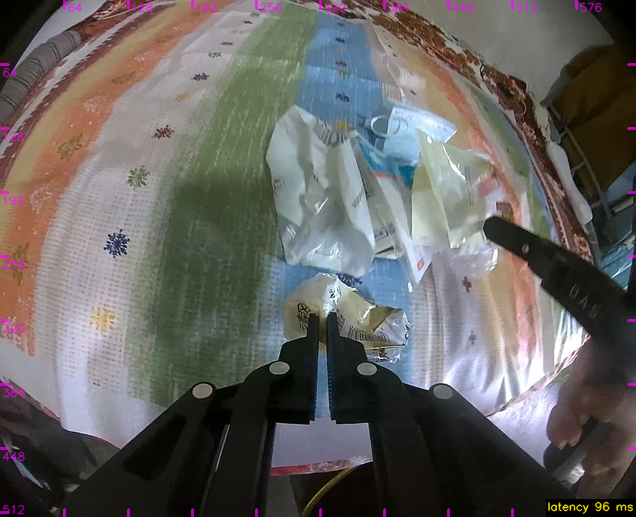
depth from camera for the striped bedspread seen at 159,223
Approx. 0.153 m
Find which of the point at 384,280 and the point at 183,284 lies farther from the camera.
The point at 384,280
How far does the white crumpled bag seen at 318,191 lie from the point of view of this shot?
Approx. 0.149 m
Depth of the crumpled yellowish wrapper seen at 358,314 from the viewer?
Approx. 0.137 m
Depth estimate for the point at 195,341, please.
Approx. 0.141 m
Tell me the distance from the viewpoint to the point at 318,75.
Approx. 0.261 m
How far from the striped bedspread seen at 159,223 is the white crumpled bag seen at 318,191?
Approx. 0.120 m
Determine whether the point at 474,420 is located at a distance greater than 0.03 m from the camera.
Yes
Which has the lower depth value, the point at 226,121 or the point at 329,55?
The point at 226,121
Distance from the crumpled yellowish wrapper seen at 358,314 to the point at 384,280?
Approx. 0.068 m
